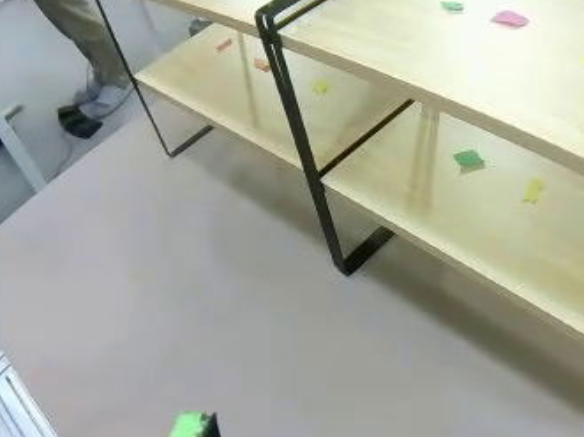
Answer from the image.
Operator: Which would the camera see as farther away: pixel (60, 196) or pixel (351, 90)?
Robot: pixel (60, 196)
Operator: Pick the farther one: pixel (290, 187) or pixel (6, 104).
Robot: pixel (6, 104)
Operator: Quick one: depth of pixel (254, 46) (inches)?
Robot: 34.9
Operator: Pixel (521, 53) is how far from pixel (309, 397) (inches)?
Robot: 16.7
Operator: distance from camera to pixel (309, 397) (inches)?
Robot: 26.6
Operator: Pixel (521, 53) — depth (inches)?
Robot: 17.4
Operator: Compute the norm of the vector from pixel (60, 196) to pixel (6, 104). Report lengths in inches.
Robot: 96.6
